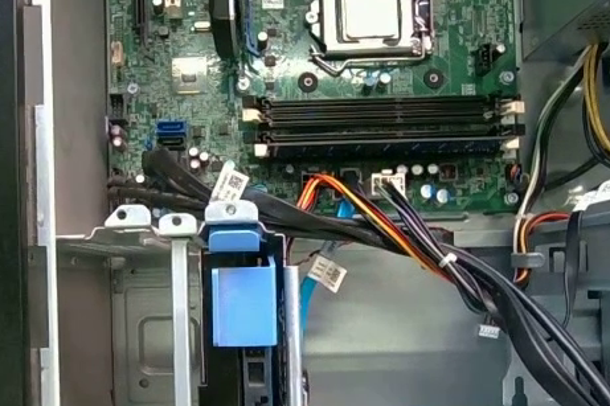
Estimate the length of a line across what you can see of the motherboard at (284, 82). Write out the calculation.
Real span ≈ 24.4 cm
Opposite edges: (110, 82), (516, 82)
Span in the image = 516 - 110 = 406 px
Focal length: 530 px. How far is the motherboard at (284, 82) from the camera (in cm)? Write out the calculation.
Depth = focal length · real span / span in the image = 530 · 24.4 / 406 = 31.9 cm
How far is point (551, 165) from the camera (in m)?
0.32
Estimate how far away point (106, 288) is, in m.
0.32
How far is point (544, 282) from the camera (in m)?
0.28
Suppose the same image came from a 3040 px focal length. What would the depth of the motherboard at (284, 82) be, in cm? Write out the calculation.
Depth = focal length · real span / span in the image = 3040 · 24.4 / 406 = 182.7 cm
